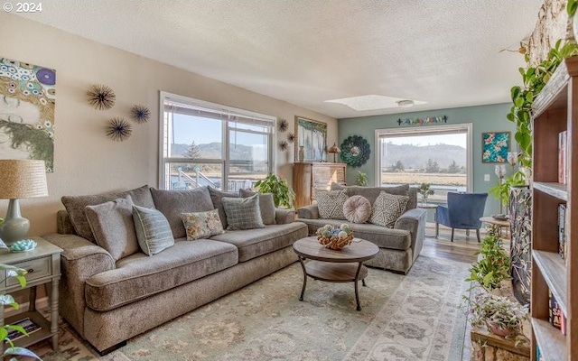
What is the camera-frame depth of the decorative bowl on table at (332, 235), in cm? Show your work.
Opposite edges: (316, 235), (353, 235)
Real size across the line of sight ≈ 35.1 cm
Apparent size = 353 - 316 = 37 px
Focal length ≈ 290 px
Distance from the camera = focal length * real size / apparent size = 290 * 35.1 / 37 = 275.1 cm
